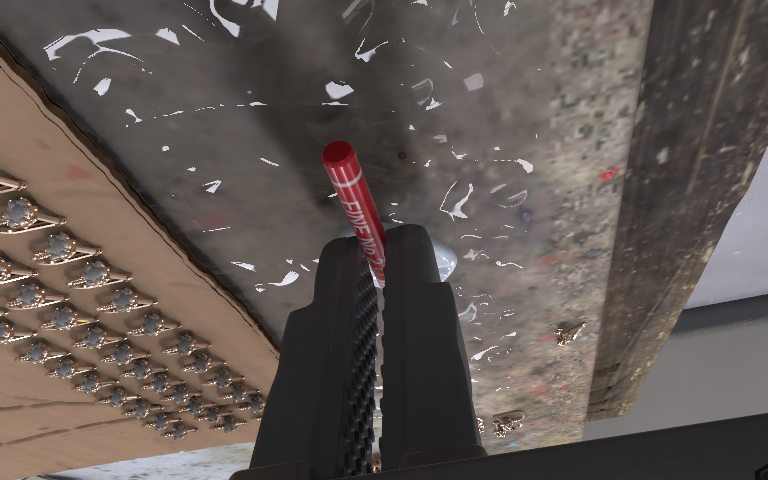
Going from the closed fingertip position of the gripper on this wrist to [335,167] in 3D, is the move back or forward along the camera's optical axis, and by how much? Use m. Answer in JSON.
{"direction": "back", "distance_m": 0.035}

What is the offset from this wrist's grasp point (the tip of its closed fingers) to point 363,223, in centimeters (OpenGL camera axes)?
(-0.4, 1.0, 1.8)

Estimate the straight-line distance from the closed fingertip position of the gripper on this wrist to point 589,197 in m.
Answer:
0.061

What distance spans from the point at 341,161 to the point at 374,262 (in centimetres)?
3.9

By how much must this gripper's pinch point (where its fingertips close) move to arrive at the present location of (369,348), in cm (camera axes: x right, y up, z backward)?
(-0.3, -1.8, 2.3)

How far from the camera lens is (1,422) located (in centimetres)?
25.3

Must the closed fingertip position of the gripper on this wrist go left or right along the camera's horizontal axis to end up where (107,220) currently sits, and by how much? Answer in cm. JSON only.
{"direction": "left", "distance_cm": 6.8}

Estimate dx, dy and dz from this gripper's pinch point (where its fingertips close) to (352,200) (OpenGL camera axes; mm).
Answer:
(-6, 15, 26)

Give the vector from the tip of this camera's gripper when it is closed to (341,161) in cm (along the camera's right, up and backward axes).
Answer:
(-0.8, 2.2, 3.6)

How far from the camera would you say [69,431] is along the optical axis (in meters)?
0.270

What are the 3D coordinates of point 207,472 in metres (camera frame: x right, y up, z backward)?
(-0.109, -0.144, -0.365)

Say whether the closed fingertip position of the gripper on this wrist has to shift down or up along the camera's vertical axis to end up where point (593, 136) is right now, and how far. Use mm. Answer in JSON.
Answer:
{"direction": "up", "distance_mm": 31}

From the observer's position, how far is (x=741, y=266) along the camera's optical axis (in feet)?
5.980

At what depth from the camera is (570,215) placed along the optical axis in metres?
0.170

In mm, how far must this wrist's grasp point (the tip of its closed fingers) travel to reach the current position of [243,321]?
63

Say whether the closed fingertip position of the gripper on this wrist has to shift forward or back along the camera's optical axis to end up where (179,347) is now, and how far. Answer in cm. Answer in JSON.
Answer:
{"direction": "forward", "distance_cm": 4.4}

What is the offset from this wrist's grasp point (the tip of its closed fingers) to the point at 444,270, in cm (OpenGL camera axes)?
(1.9, -0.3, -2.9)

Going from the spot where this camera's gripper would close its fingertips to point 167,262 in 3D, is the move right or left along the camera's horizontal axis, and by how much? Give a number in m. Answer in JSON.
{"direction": "left", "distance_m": 0.059}
